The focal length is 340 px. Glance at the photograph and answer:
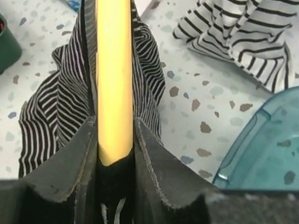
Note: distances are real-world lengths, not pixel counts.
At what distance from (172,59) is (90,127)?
46.8cm

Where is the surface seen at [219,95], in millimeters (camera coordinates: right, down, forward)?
(109, -27, 539)

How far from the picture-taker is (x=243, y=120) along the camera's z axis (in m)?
0.517

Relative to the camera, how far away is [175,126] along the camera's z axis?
1.729 feet

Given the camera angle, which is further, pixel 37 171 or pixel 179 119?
pixel 179 119

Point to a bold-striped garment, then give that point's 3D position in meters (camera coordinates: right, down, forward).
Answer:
(241, 54), at (0.130, -0.083, 0.487)

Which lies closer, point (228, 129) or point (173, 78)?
point (228, 129)

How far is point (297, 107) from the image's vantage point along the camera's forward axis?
17.78 inches

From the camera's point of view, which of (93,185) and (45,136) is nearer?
(93,185)

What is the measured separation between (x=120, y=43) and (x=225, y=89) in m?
0.450

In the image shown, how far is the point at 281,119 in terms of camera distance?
498mm

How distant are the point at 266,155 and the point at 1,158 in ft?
1.339

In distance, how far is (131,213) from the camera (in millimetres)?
114

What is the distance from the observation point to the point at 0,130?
0.563m

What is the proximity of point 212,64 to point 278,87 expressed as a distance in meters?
0.109

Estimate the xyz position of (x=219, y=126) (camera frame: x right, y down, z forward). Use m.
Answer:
(0.104, 0.021, 0.518)

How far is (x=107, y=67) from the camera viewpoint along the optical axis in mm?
110

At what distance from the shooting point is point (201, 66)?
0.564 meters
